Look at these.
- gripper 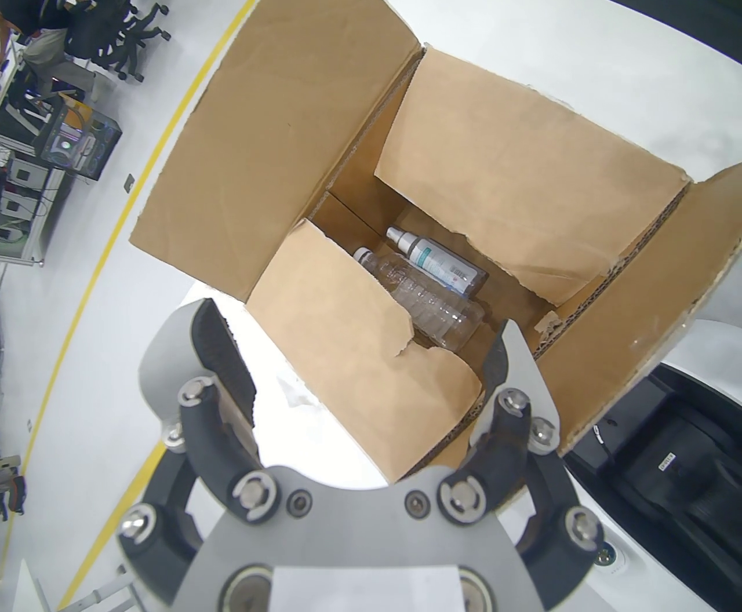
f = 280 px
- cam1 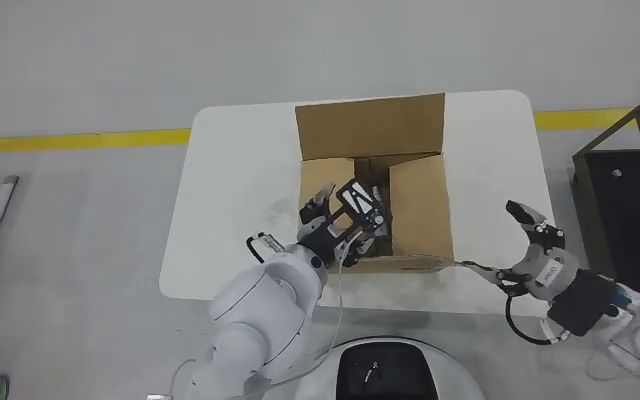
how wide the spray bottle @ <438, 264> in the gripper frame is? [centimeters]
3.9 centimeters or so.

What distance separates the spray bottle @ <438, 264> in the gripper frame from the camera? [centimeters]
Roughly 33.7 centimeters from the viewpoint.

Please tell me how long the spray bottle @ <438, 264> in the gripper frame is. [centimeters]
Maybe 14.5 centimeters.

